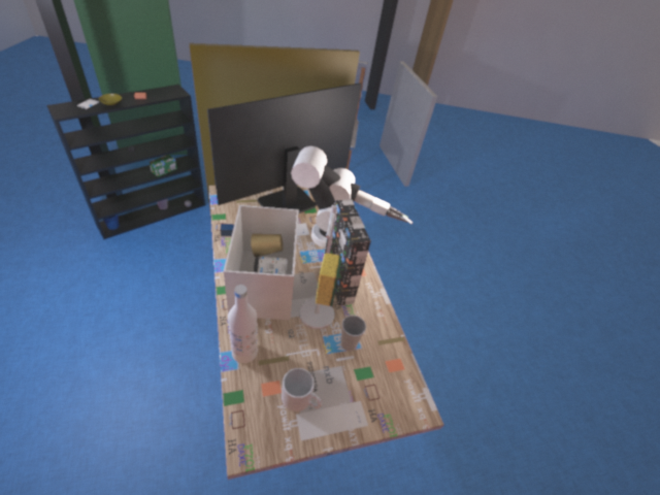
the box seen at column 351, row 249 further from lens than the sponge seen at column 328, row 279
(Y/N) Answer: Y.
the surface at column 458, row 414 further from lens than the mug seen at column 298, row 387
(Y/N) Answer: Y.
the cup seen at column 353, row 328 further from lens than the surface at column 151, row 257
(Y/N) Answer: N.
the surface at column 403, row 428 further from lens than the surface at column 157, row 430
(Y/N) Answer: N.
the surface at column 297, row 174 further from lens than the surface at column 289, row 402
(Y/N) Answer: Y.
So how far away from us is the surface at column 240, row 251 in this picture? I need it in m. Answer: 1.39 meters.
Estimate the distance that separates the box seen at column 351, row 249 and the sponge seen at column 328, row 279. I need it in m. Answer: 0.34 meters.
